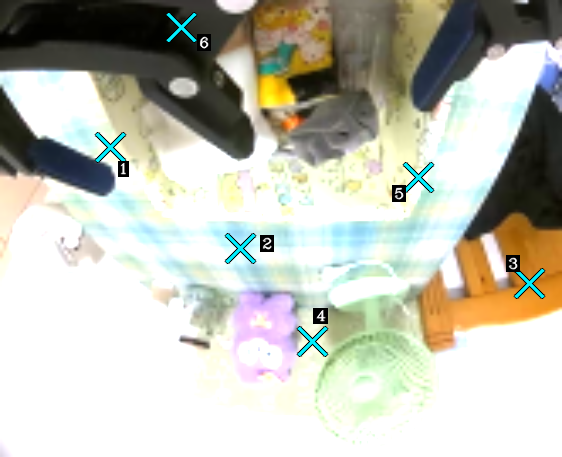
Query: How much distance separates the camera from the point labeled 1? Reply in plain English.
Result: In this image, the depth of the point labeled 1 is roughly 28.1 cm.
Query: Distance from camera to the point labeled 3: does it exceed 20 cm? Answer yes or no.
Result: Yes.
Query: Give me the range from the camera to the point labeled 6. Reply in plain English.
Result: Seen from the camera, the point labeled 6 lies at a depth of 4.4 cm.
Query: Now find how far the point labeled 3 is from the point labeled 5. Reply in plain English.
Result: The distance separating the point labeled 5 and the point labeled 3 is roughly 73.2 cm.
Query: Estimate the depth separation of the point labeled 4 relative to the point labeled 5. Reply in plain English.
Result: The depth of the point labeled 4 minus the depth of the point labeled 5 comes out to 46.1 cm.
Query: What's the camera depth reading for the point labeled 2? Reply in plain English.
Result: The point labeled 2 appears at a camera distance of 44.0 cm.
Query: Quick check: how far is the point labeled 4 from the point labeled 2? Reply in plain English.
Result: distance from the point labeled 4 to the point labeled 2 is roughly 32.7 cm
